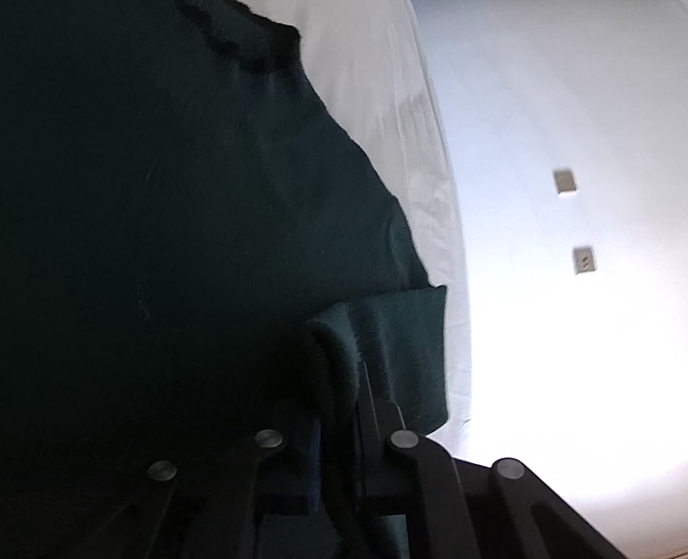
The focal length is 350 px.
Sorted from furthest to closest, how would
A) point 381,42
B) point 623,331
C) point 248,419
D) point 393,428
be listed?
point 623,331
point 381,42
point 248,419
point 393,428

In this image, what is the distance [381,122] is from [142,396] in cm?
36.2

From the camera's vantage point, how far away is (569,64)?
1.175 meters

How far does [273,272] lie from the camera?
0.165m

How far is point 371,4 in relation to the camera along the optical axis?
0.440m

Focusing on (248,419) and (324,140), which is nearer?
(248,419)

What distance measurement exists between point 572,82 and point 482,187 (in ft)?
2.424

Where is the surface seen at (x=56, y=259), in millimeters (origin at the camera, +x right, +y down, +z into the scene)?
(-83, -6, 76)

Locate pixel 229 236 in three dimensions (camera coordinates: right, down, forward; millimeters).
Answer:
(-48, -18, 142)

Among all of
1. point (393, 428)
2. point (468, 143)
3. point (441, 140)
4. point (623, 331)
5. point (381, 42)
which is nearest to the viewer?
point (393, 428)

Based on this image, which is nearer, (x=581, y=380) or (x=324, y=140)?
(x=324, y=140)

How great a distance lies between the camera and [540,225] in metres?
1.234

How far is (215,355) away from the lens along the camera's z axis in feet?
0.421

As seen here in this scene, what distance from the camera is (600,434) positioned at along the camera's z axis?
1.012 m

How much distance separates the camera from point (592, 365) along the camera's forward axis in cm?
106.3

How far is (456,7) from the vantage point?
144.3 cm

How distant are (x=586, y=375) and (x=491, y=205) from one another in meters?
0.801

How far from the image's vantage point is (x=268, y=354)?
6.09 inches

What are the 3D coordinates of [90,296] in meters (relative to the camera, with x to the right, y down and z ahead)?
(-0.077, 0.005, 0.086)

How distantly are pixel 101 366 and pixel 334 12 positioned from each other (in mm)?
395

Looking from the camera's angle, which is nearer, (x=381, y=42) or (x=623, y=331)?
(x=381, y=42)

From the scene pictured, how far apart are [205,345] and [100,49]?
0.126 metres

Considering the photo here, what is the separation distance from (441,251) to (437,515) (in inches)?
18.22
